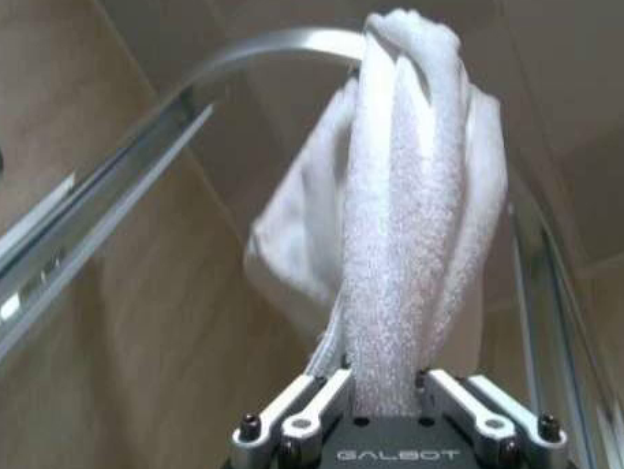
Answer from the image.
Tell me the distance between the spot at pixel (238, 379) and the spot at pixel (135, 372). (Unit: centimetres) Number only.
30.5
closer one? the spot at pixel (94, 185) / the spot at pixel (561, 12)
spot at pixel (94, 185)
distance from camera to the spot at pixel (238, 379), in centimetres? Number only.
126.9
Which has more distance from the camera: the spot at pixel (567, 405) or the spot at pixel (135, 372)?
spot at pixel (135, 372)
